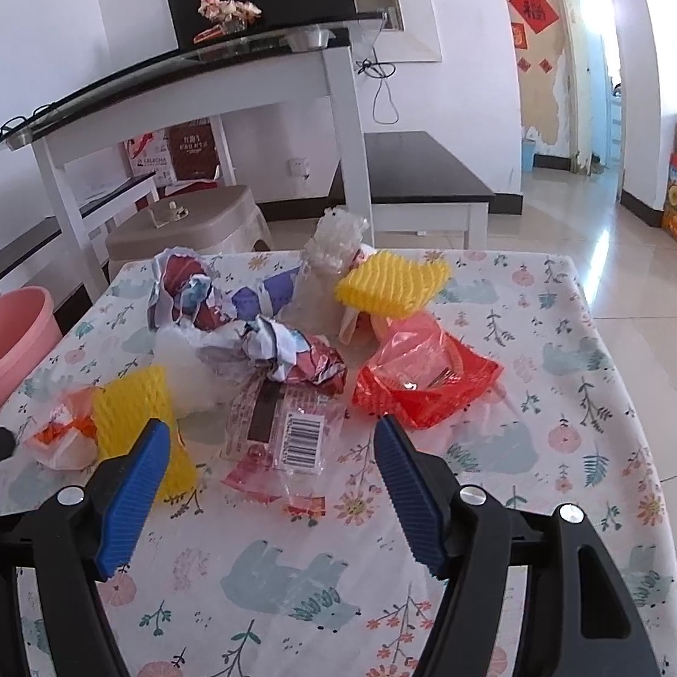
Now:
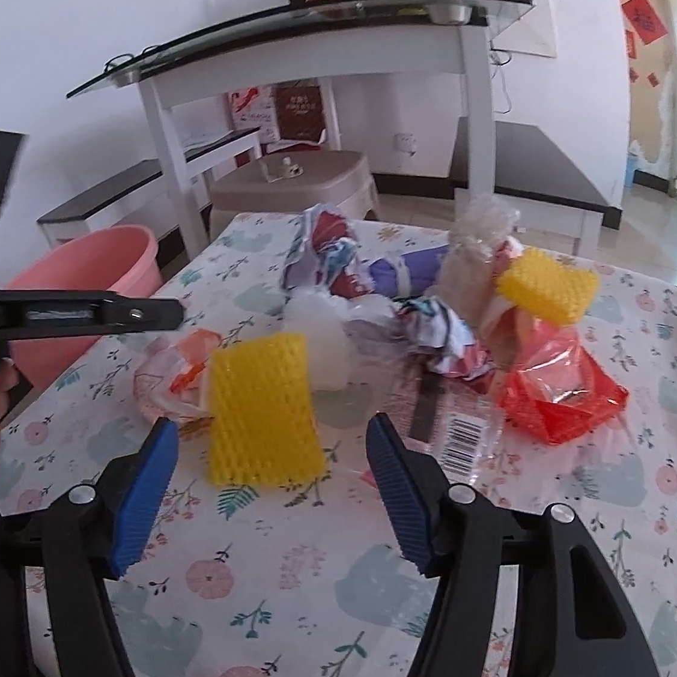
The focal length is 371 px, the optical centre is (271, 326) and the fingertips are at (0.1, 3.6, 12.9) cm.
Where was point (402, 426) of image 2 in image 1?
[241, 431]
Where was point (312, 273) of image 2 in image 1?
[169, 310]
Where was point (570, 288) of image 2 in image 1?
[410, 281]
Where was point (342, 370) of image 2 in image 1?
[206, 393]
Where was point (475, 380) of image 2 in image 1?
[325, 382]
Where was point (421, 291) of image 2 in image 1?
[278, 311]
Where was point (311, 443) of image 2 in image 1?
[180, 460]
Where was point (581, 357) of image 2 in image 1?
[446, 343]
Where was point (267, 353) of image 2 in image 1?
[133, 387]
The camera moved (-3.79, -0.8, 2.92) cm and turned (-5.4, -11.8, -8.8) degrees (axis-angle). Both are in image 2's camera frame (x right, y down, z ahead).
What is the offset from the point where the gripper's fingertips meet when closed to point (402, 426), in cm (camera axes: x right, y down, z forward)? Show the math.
In image 1: (241, 431)
Lens distortion: too large to triangulate
Estimated depth ~ 14.0 cm
Right of the camera ~ 5.3 cm
Down from the camera ~ 4.1 cm
From the fingertips = (right, down, depth) - fingertips = (5.3, 4.1, 14.0) - (0.1, 3.6, 12.9) = (5.2, 0.5, 1.1) cm
Between the fingers? no
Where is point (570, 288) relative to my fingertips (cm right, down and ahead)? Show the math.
In image 1: (410, 281)
Lens distortion: too large to triangulate
Estimated depth ~ 15.6 cm
Right of the camera ~ 16.7 cm
Down from the camera ~ -2.1 cm
From the fingertips = (right, down, depth) - fingertips = (16.7, -2.1, 15.6) - (0.1, 3.6, 12.9) = (16.6, -5.7, 2.7) cm
Between the fingers? no
